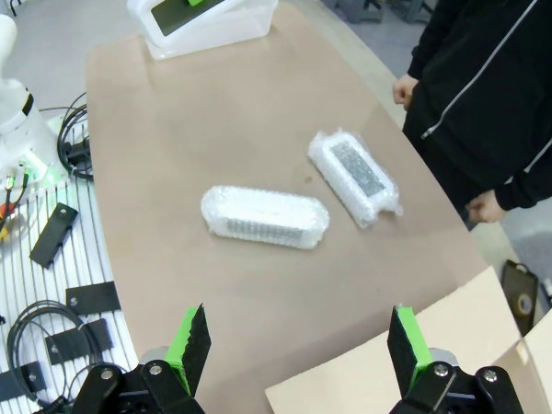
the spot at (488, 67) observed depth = 50.5 centimetres
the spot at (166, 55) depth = 69.1 centimetres
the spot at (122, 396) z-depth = 9.0 centimetres
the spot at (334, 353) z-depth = 44.2 centimetres
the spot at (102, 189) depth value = 53.8 centimetres
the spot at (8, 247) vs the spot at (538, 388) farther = The spot at (8, 247)
